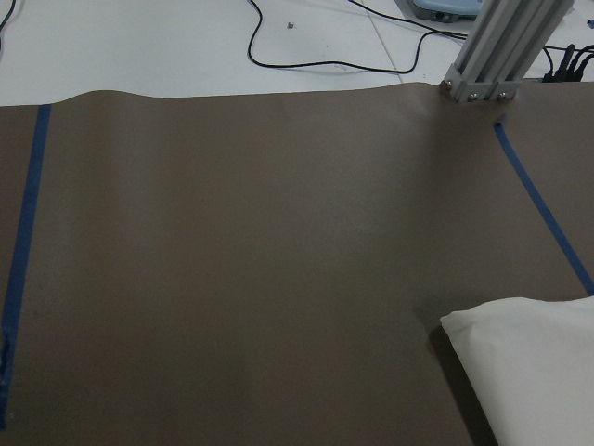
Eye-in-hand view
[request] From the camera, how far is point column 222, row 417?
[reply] 9.7 inches
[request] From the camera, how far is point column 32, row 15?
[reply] 23.4 inches
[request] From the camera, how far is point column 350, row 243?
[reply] 12.6 inches
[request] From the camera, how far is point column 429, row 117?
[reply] 16.1 inches
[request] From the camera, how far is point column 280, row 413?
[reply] 9.8 inches
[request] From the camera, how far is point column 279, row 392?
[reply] 10.1 inches
